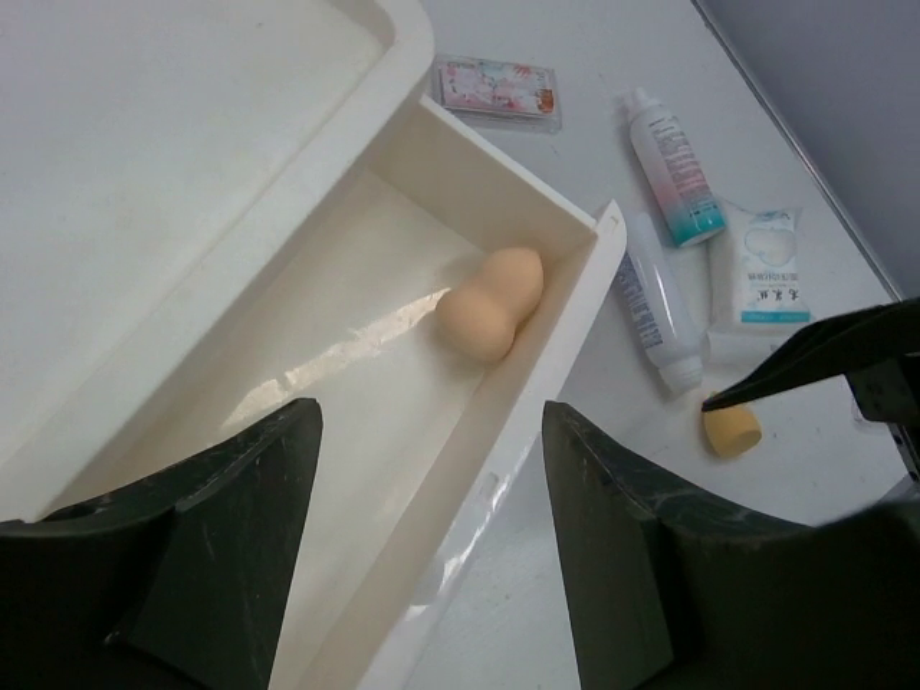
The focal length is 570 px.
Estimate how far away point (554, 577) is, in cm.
42.5
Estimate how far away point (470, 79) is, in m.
0.504
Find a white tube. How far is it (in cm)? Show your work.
Location: (672, 338)
Opposite edges: (633, 315), (680, 295)
Size in pixels = √((680 - 633)² + (315 - 295)²) = 51 px
Real size ≈ 4.1 cm
Distance from the camera = focal length · real size / size in pixels = 570 · 4.1 / 51 = 45.8 cm
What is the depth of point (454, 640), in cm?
39.6
